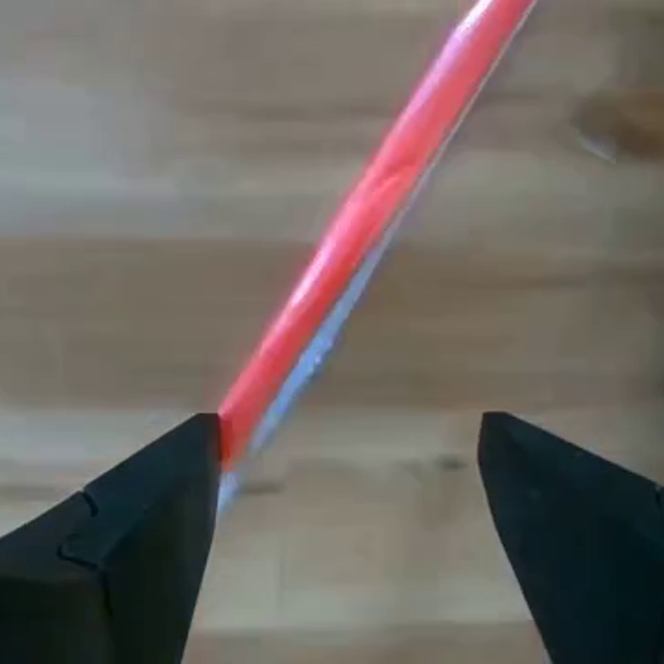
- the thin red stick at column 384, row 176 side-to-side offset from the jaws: Right 4 mm
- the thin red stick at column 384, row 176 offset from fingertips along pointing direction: 14 mm
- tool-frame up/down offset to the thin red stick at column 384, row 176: Up 44 mm
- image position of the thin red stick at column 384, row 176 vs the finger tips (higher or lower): Higher
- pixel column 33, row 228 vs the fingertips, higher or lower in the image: Higher
